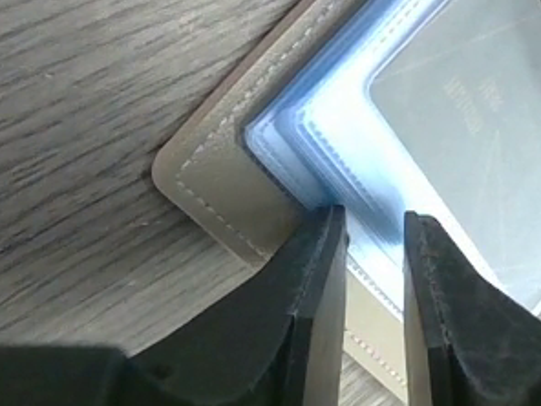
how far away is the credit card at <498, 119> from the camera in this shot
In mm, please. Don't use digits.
one hundred fifty millimetres
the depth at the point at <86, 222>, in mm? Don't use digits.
one hundred twenty-nine millimetres
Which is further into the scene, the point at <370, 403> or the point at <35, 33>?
the point at <370, 403>
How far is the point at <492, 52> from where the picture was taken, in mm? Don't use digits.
one hundred forty-two millimetres
